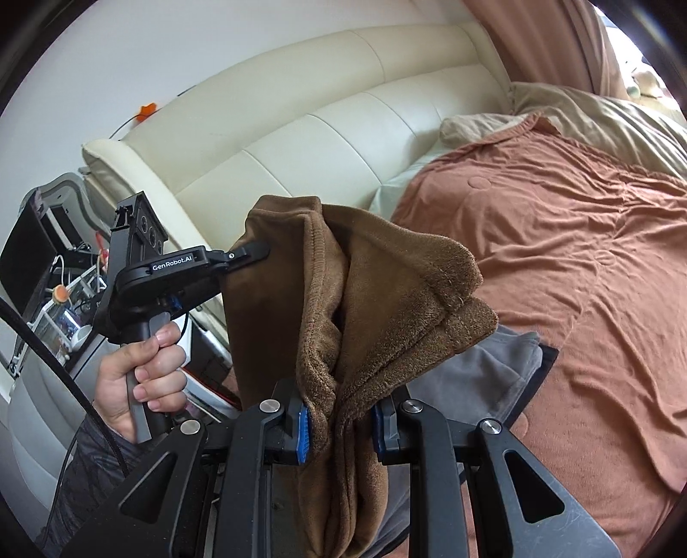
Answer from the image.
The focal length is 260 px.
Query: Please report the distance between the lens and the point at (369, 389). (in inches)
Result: Roughly 4 inches.
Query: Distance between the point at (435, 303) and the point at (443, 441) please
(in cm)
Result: Roughly 4 centimeters.
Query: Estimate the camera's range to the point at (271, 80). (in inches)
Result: Roughly 22 inches.
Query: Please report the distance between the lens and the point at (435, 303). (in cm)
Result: Roughly 8 centimeters.
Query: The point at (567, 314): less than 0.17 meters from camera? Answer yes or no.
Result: No.
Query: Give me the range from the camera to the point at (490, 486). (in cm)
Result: Roughly 5 centimeters.
